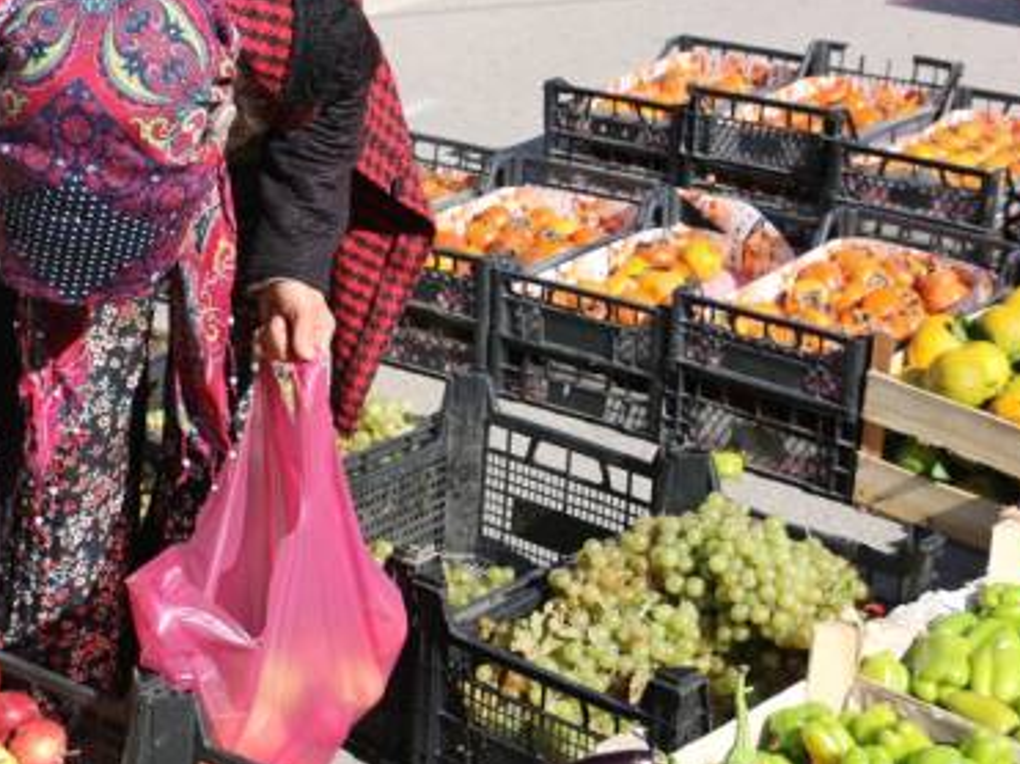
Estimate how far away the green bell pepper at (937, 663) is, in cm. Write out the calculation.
Edges: (935, 634), (935, 702)
Real span ≈ 10.9 cm
Span in pixels = 702 - 634 = 68 px
Focal length ≈ 2270 px
Distance = focal length · real span / span in pixels = 2270 · 10.9 / 68 = 363.9 cm
